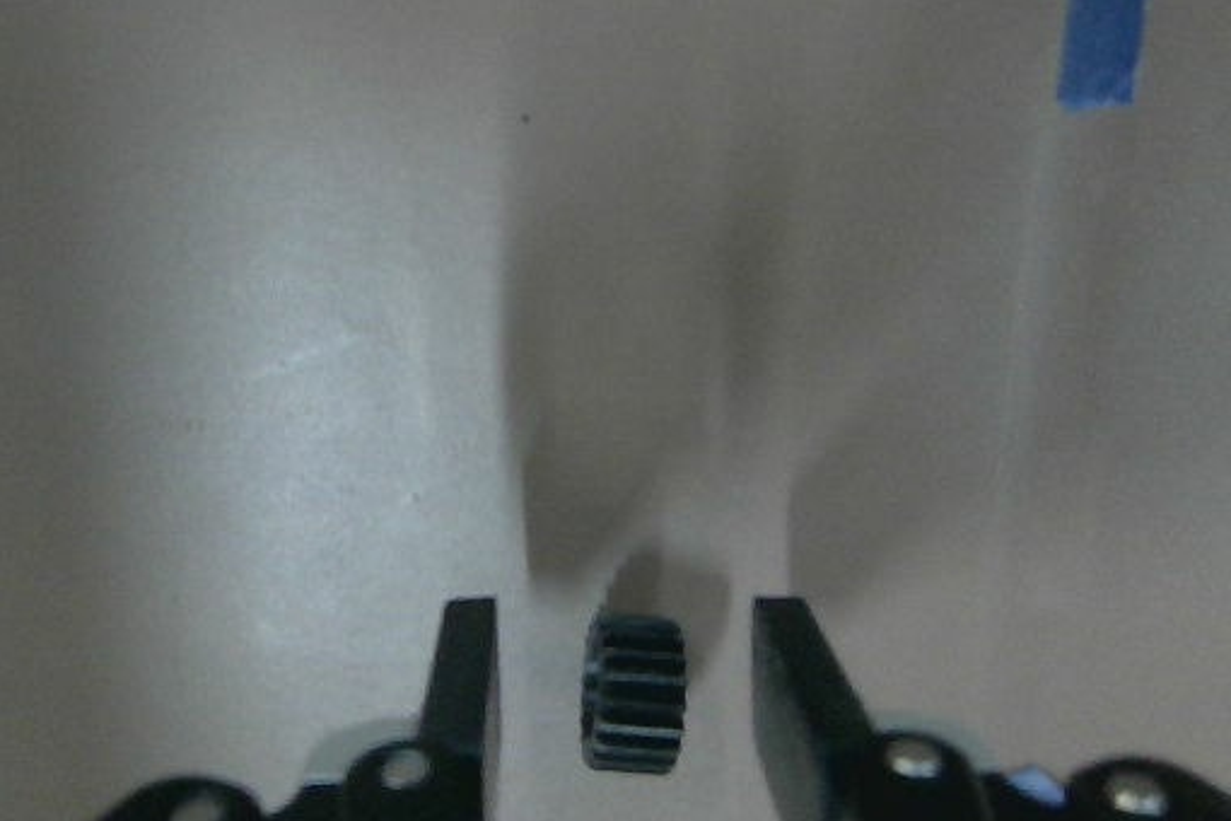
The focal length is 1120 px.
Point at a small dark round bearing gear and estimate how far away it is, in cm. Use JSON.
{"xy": [636, 653], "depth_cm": 16.6}
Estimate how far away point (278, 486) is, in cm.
17.5
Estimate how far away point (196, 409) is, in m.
0.17
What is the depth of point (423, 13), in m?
0.16
